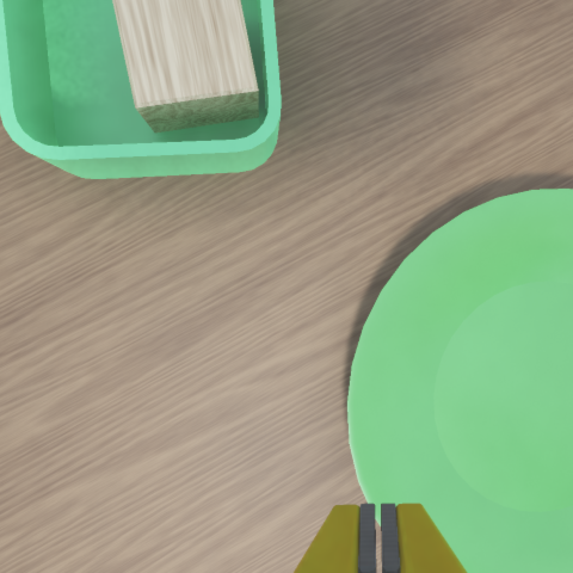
lateral correction for the cube = left 2.5 in
Image-frame vertical shift to point the fingers at the cube = up
claw alignment to the tray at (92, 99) = left 4.4 in, up 3.6 in
the plate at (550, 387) sideways distance from gripper = right 3.2 in
gripper lateral delta to the spot at (174, 496) = left 3.3 in
